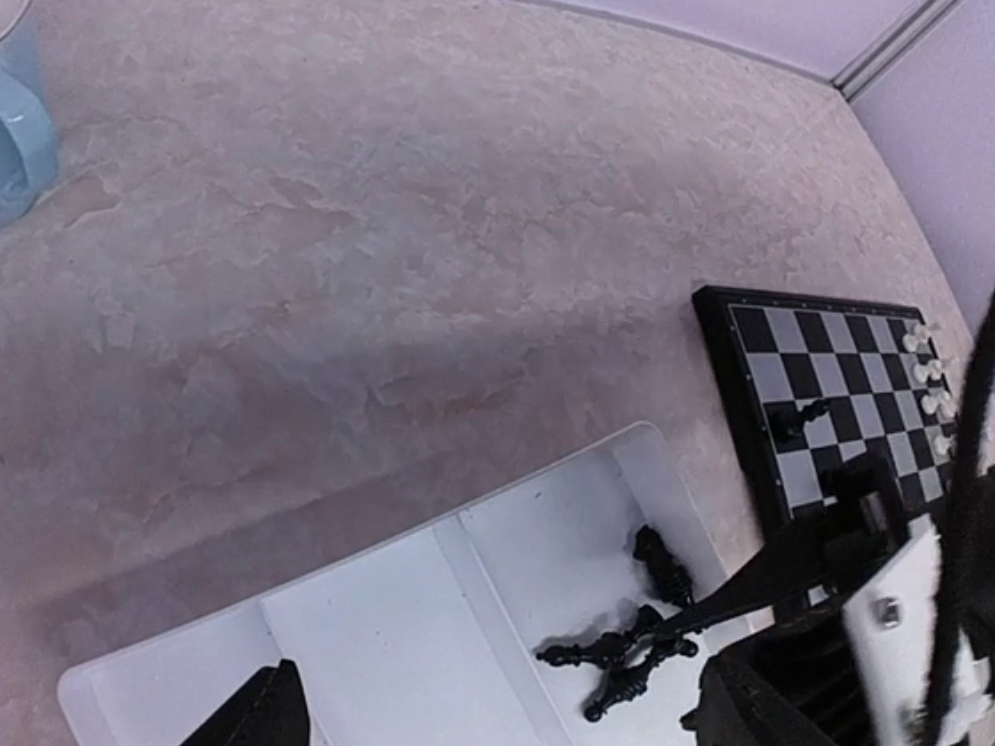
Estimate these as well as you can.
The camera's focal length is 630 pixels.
axial distance tip to the board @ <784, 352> (centimetres) = 27.7
the board horizontal offset from tool tip (centimetres) = 18.4 to the right
tool tip to the small black pawn @ <670, 581> (centimetres) = 21.1
